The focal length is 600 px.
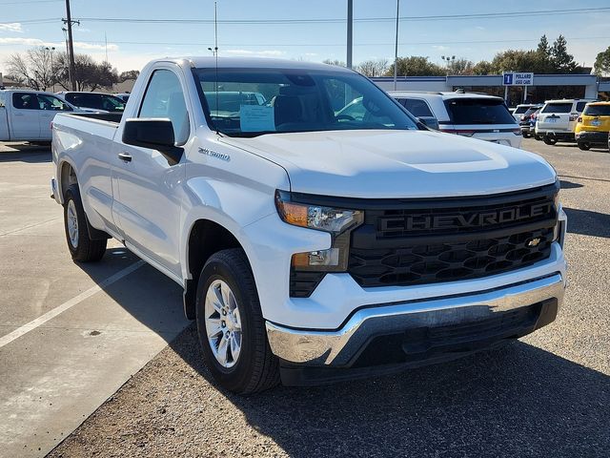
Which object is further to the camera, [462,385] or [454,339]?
[462,385]

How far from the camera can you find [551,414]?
3328 millimetres

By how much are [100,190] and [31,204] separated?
5.45 m

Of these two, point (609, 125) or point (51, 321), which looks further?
point (609, 125)

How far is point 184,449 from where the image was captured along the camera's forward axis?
299cm

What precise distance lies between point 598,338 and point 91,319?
3.85 metres

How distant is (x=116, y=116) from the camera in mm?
6879

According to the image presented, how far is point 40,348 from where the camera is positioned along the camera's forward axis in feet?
13.7

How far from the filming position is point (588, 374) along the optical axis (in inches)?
149

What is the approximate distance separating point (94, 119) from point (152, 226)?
205cm

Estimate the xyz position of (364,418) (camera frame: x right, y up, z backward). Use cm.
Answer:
(33, -104, -328)

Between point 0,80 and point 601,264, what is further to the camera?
point 0,80

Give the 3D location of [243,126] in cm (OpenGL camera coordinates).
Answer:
(-40, 67, -389)

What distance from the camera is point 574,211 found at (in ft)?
31.2

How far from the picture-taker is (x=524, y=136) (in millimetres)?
32656

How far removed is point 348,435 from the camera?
3.11 meters

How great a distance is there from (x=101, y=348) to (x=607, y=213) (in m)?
8.11

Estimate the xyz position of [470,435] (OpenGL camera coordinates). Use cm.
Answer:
(86, -108, -311)

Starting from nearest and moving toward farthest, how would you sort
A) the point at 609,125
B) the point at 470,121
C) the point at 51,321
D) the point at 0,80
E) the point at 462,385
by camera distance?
the point at 462,385, the point at 51,321, the point at 470,121, the point at 609,125, the point at 0,80

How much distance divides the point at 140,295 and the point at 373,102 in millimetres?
2650

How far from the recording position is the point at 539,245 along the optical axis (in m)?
3.40

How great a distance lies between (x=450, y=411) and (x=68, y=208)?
4.63 meters

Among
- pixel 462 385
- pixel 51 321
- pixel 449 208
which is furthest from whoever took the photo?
pixel 51 321
